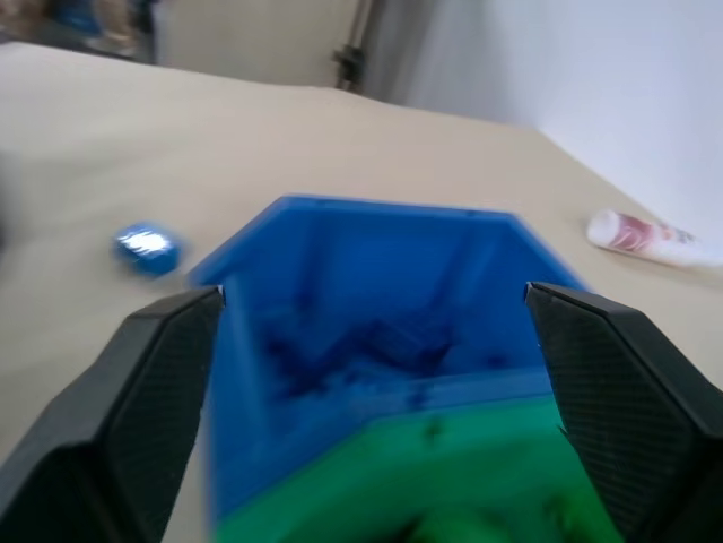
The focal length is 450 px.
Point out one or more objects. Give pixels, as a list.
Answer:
- blue bin (373, 242)

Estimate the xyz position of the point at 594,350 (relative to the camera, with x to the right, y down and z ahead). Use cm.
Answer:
(4.0, 1.3, 7.5)

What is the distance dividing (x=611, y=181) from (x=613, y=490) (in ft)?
2.480

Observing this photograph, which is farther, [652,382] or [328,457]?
[328,457]

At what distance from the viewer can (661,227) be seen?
19.22 inches

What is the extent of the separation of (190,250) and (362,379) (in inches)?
5.91

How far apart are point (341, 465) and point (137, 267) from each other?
0.192 m

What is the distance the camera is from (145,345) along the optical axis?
6.6cm

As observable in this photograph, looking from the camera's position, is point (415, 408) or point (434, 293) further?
point (434, 293)

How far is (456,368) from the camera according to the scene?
0.245 m

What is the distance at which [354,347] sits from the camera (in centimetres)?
23.8

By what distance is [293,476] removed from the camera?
0.129m

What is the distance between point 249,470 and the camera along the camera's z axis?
135 mm

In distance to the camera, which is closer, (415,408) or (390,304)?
(415,408)

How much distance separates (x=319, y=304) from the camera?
24.7cm

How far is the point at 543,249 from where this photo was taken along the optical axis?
0.828 feet

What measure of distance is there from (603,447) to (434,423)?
0.204ft

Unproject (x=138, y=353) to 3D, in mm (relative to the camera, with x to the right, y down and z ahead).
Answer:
(-32, 12, 65)
